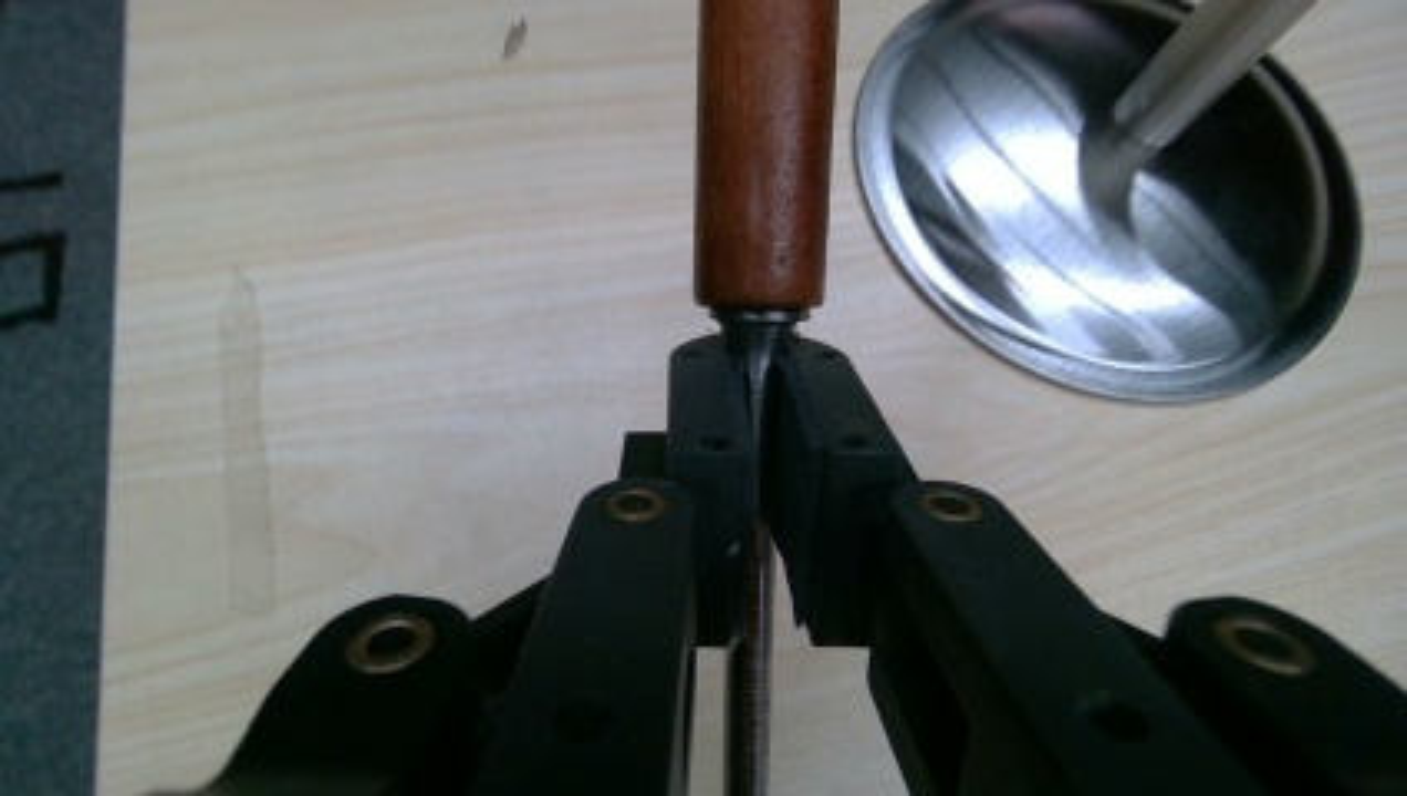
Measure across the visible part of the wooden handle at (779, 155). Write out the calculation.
Real size ≈ 1.7 cm
Endpoints: (697, 153), (826, 157)
Apparent size = √((826 − 697)² + (157 − 153)²) = 129 px
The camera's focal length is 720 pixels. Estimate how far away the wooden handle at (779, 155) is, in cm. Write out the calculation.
Distance = focal length × real size ÷ apparent size = 720 × 1.7 ÷ 129 = 9.5 cm
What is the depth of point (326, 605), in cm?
16.4
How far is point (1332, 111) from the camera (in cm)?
22.6
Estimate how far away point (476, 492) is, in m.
0.174
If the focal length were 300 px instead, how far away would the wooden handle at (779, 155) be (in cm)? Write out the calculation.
Distance = focal length × real size ÷ apparent size = 300 × 1.7 ÷ 129 = 4.0 cm
